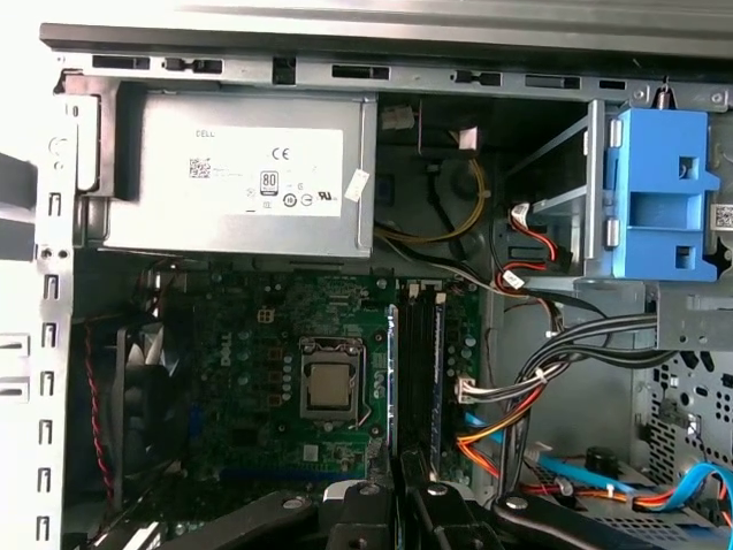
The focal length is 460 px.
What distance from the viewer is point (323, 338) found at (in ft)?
1.183

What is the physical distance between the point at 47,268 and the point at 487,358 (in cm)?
29.8

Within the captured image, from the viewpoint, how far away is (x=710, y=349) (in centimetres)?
22.2

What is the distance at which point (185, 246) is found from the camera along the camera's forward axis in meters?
0.221

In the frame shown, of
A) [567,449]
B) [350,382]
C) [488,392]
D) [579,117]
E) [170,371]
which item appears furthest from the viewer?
[567,449]

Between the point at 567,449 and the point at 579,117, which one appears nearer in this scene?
the point at 579,117

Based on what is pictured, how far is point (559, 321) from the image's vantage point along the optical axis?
0.332 m

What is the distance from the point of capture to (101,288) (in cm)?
23.5

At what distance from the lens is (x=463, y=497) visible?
0.351 feet

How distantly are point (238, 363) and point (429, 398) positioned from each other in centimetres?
15.3

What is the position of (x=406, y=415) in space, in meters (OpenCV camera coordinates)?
(0.032, 0.112, 0.360)

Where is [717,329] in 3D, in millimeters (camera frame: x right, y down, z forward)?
(173, 27, 222)

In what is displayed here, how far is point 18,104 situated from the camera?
14.66 inches

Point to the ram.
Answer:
(392, 367)

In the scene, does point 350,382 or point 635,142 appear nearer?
point 635,142

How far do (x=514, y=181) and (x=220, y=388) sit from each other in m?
0.279

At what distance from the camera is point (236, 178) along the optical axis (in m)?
0.222
